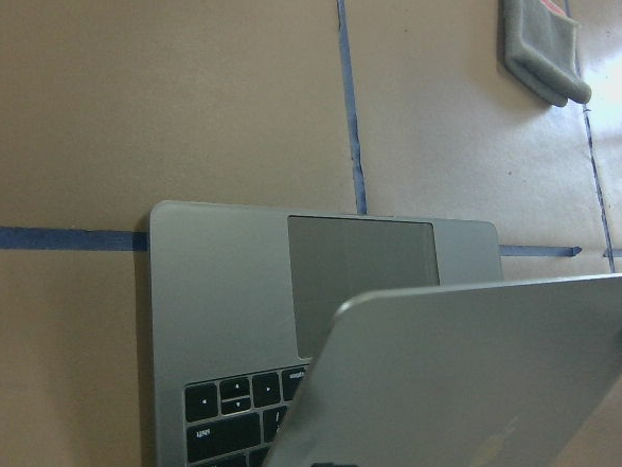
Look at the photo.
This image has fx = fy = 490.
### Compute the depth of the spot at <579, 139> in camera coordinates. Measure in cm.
58.8cm or so.

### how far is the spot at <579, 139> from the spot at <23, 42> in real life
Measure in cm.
Somewhere around 57.8cm.

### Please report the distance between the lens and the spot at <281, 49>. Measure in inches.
Roughly 12.9in from the viewpoint.

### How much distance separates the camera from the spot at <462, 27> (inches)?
Depth: 18.6in.

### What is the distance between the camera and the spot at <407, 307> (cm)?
Its depth is about 16.2cm.

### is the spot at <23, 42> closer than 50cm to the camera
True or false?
True

